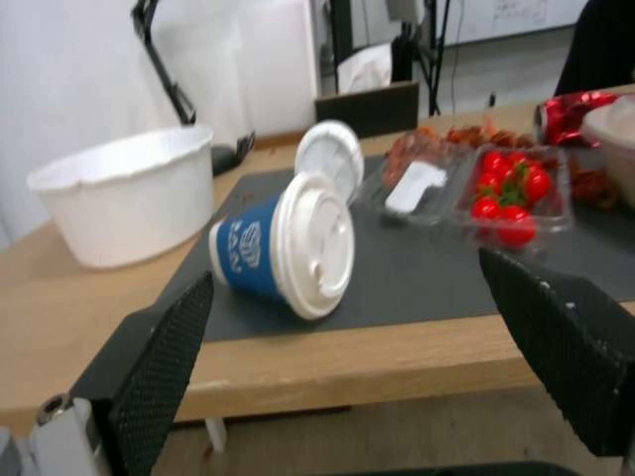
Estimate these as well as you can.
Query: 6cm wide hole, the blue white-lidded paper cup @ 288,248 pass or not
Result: no
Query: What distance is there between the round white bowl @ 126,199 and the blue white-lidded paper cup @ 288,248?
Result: 24.5cm
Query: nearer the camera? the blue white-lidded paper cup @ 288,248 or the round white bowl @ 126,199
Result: the blue white-lidded paper cup
